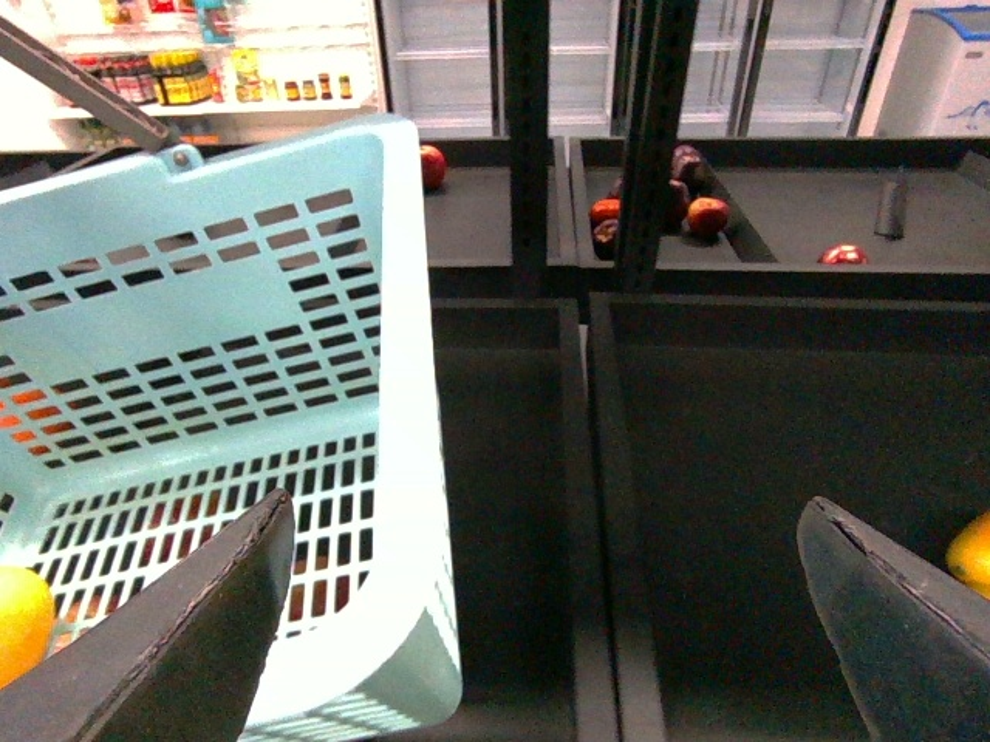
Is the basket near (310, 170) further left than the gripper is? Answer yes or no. Yes
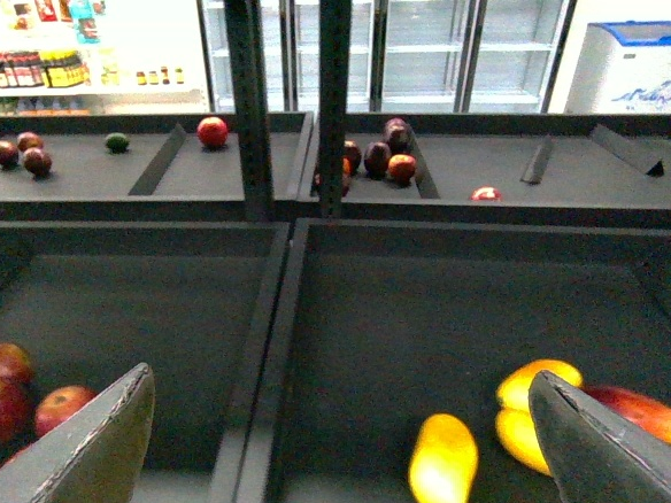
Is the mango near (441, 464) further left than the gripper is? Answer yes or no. No
